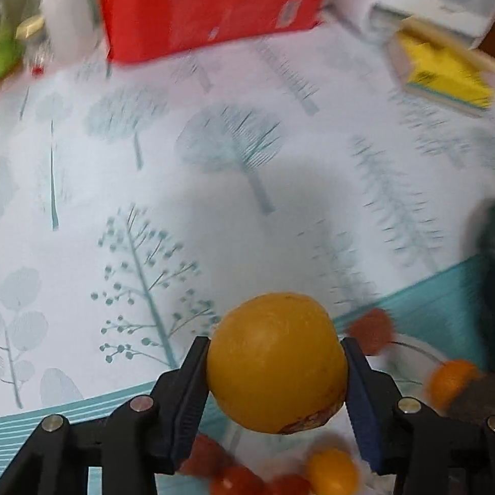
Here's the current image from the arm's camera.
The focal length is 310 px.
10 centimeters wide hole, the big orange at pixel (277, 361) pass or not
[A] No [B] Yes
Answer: [B] Yes
